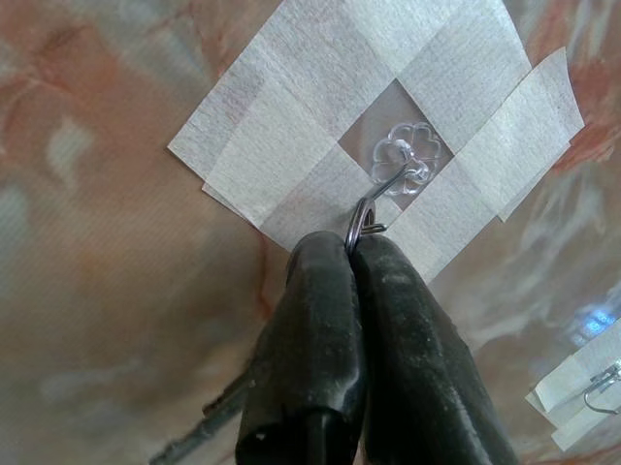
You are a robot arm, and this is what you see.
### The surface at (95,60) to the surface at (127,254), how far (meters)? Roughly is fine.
Somewhere around 0.05 m.

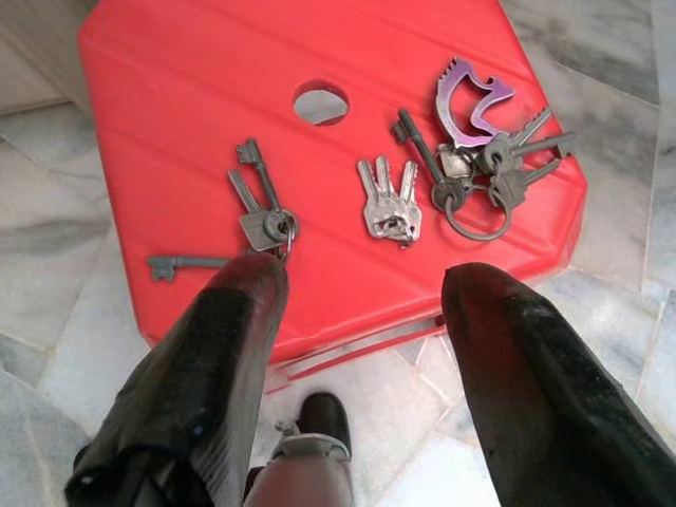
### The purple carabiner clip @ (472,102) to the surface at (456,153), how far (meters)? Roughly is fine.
Somewhere around 0.04 m.

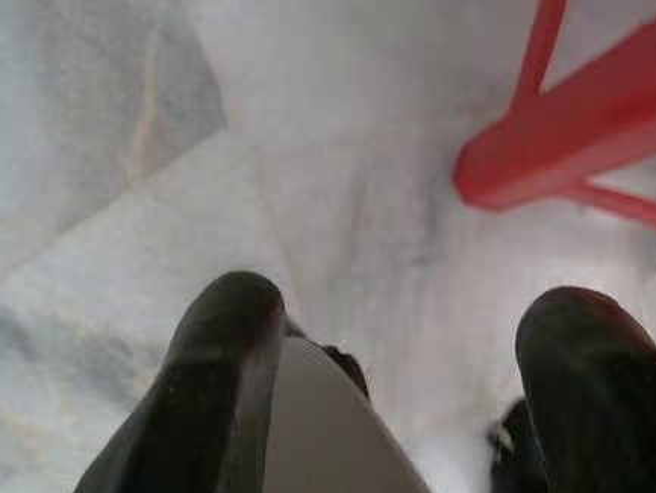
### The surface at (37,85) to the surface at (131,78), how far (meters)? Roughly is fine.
Somewhere around 0.09 m.

